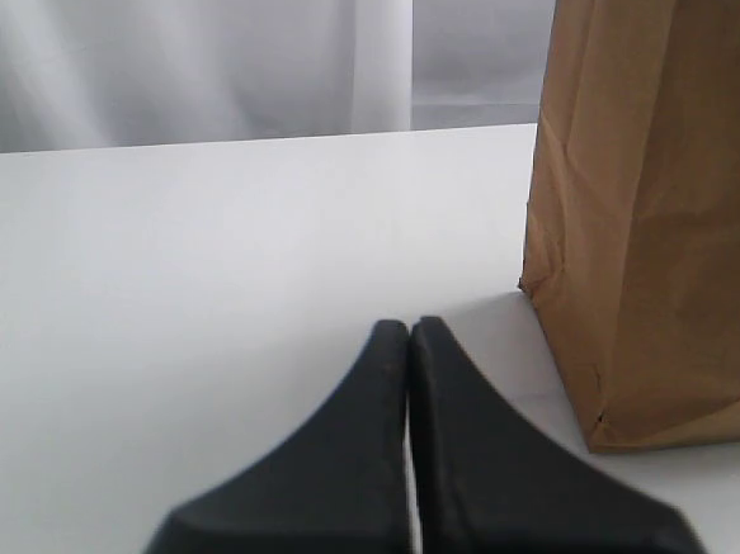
**gripper axis vs the bag at (667, 278): inside 2 inches?
Options: Yes | No**
No

**Robot self-check: advance 10 inches in gripper direction; still short of the bag at (667, 278)?
Options: Yes | No**
No

